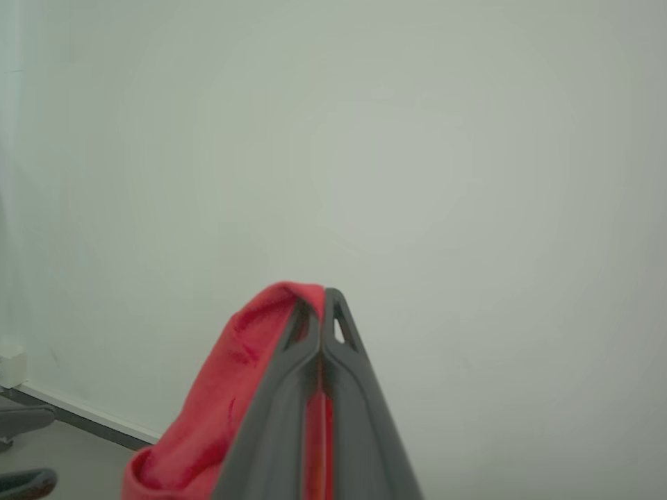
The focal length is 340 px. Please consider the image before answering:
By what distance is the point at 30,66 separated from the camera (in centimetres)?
72.4

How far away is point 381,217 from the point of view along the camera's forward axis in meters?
0.610

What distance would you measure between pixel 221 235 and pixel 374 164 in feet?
1.075

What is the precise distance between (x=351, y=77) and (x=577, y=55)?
0.340m

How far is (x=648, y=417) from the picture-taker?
1.783 feet

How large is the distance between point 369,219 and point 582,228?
1.121 ft

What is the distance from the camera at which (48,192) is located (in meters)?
0.760

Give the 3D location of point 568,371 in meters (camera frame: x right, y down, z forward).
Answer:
(0.403, 0.207, 0.566)

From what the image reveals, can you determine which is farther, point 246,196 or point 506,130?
point 246,196

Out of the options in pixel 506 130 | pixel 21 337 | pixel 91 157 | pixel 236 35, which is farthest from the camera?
pixel 21 337

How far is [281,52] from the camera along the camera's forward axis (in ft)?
1.999

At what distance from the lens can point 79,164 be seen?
2.407ft

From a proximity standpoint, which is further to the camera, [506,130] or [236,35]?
[236,35]

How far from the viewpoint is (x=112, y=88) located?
2.261 feet

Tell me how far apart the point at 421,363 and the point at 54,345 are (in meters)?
0.881

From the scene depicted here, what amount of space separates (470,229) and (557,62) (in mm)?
276

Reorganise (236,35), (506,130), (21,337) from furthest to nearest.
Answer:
(21,337)
(236,35)
(506,130)

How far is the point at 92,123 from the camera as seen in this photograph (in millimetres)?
711

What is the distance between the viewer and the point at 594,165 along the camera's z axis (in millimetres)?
532

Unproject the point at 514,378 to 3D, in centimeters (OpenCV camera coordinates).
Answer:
(31.9, 22.7, 58.6)

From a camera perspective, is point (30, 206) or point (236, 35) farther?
point (30, 206)

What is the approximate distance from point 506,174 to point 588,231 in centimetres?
15.9

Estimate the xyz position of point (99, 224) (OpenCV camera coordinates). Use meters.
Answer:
(-0.521, -0.057, 0.739)
